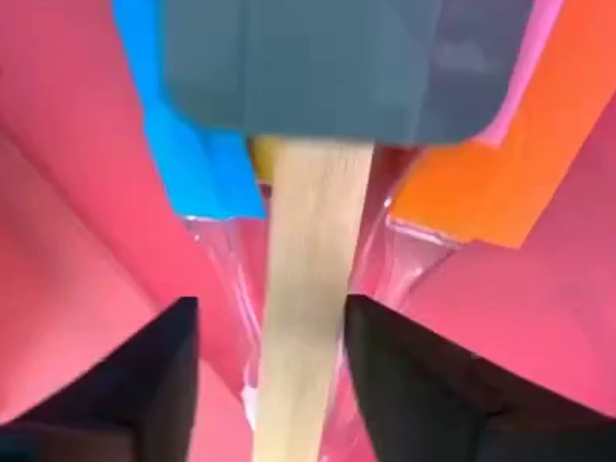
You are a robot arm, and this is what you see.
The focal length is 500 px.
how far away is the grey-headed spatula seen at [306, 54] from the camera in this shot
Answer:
8.1 centimeters or so.
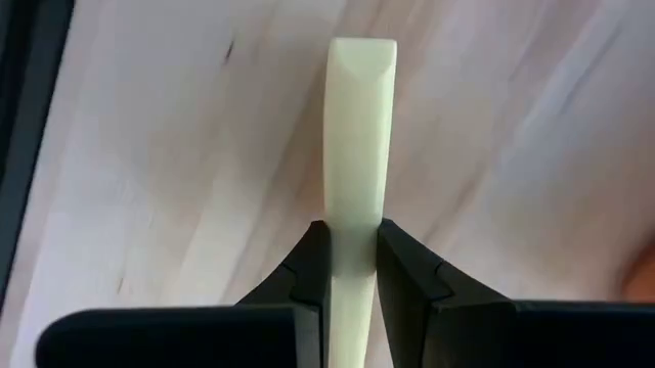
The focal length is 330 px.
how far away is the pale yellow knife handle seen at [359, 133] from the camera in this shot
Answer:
7.5 centimeters or so.
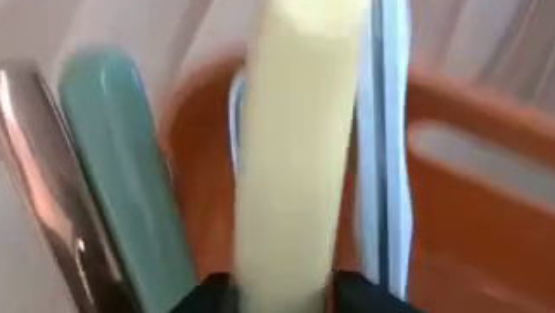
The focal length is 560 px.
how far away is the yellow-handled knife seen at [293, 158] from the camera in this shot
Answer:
9.2 centimeters or so.
